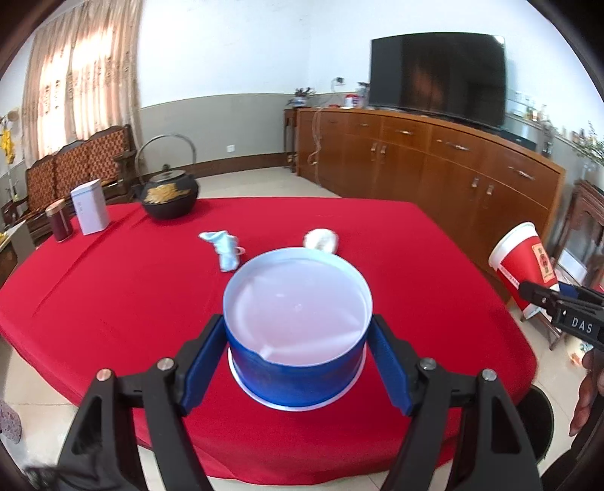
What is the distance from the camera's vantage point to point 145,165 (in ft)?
6.659

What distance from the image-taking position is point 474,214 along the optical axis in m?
0.892

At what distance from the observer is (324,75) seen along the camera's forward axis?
201.8 centimetres

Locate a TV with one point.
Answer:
(438, 75)

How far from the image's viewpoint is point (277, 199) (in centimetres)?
55.3

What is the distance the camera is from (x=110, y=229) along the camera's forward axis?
0.427m

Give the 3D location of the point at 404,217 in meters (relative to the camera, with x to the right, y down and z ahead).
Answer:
(0.253, -0.094, 0.487)

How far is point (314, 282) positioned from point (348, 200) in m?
0.491

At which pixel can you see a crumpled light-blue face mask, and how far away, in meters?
(224, 245), 0.293 meters

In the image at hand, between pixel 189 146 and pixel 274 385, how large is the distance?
8.902 feet

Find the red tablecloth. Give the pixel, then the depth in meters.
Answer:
(113, 287), 0.271 meters

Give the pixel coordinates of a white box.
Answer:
(90, 207)

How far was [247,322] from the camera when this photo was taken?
9.2 cm

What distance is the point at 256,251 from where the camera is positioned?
0.359 metres

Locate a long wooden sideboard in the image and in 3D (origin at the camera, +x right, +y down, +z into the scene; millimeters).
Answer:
(434, 166), at (759, -501, 1027)

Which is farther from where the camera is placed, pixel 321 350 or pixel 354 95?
pixel 354 95

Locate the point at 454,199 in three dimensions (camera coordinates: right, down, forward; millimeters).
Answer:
(836, -305, 978)

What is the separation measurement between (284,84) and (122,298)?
288.2cm

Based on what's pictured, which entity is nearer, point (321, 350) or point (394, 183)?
point (321, 350)

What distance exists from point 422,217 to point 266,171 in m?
2.359

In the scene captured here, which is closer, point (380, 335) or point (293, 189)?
point (380, 335)

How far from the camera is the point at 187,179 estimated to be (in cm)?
45.2

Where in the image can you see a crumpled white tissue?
(321,238)
